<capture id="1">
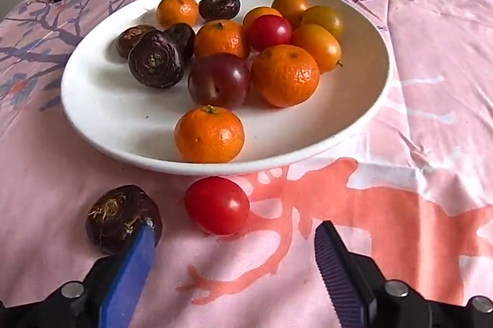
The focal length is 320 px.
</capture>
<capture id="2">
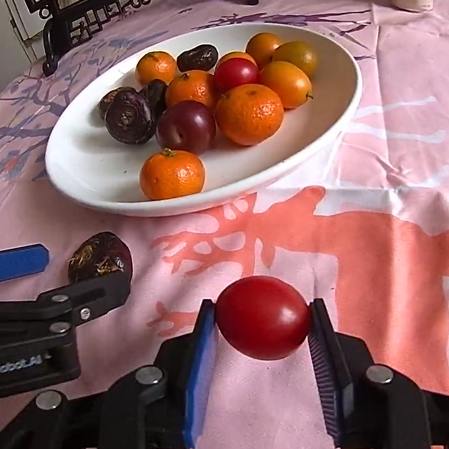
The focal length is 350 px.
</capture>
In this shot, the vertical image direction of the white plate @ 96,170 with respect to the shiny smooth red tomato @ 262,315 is up.
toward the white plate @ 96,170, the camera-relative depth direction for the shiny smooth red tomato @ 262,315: farther
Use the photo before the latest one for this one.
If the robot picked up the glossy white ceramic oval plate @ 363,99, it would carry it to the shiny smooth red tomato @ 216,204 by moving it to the left in the frame.
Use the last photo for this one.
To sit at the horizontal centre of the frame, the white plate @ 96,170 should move right.
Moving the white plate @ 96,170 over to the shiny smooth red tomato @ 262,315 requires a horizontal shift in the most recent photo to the right.
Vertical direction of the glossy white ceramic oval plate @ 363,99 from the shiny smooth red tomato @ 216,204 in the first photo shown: up
